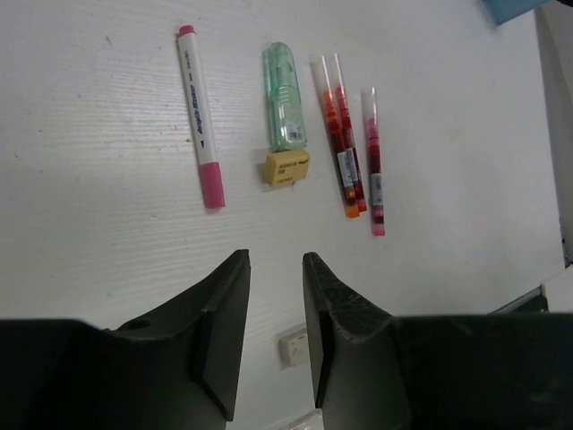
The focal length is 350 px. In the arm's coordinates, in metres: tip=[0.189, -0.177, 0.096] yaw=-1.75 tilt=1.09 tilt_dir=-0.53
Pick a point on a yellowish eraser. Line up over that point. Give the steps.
Yellowish eraser: pixel (285, 167)
Going straight down, the gripper lands at: (199, 257)
Error right in the image ≈ 0.056 m
Error up in the image ≈ 0.064 m
Image right, in the arm's axes = (cos(yaw), sin(yaw)) = (cos(-1.75), sin(-1.75)) = (-0.178, -0.984)
Image up, in the arm's axes = (-sin(yaw), cos(yaw)) = (0.984, -0.178)
Move = error right × image right + error up × image up = 0.056 × (-0.178, -0.984) + 0.064 × (0.984, -0.178) = (0.053, -0.066) m
Target = tip + move = (0.189, -0.177) + (0.053, -0.066) = (0.242, -0.243) m
Distance to move = √(0.053² + (-0.066)²) = 0.085 m
Lined up before moving (within 0.02 m)? 0.085 ≥ 0.02, so no
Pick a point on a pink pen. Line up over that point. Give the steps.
Pink pen: pixel (369, 96)
Going straight down, the gripper lands at: (199, 257)
Error right in the image ≈ 0.165 m
Error up in the image ≈ 0.153 m
Image right, in the arm's axes = (cos(yaw), sin(yaw)) = (cos(-1.75), sin(-1.75)) = (-0.178, -0.984)
Image up, in the arm's axes = (-sin(yaw), cos(yaw)) = (0.984, -0.178)
Move = error right × image right + error up × image up = 0.165 × (-0.178, -0.984) + 0.153 × (0.984, -0.178) = (0.121, -0.190) m
Target = tip + move = (0.189, -0.177) + (0.121, -0.190) = (0.310, -0.367) m
Distance to move = √(0.121² + (-0.190)²) = 0.225 m
Lined up before moving (within 0.02 m)? 0.225 ≥ 0.02, so no
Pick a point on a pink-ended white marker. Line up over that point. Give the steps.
Pink-ended white marker: pixel (209, 169)
Going straight down, the gripper lands at: (199, 257)
Error right in the image ≈ 0.004 m
Error up in the image ≈ 0.058 m
Image right, in the arm's axes = (cos(yaw), sin(yaw)) = (cos(-1.75), sin(-1.75)) = (-0.178, -0.984)
Image up, in the arm's axes = (-sin(yaw), cos(yaw)) = (0.984, -0.178)
Move = error right × image right + error up × image up = 0.004 × (-0.178, -0.984) + 0.058 × (0.984, -0.178) = (0.056, -0.014) m
Target = tip + move = (0.189, -0.177) + (0.056, -0.014) = (0.245, -0.191) m
Distance to move = √(0.056² + (-0.014)²) = 0.058 m
Lined up before moving (within 0.02 m)? 0.058 ≥ 0.02, so no
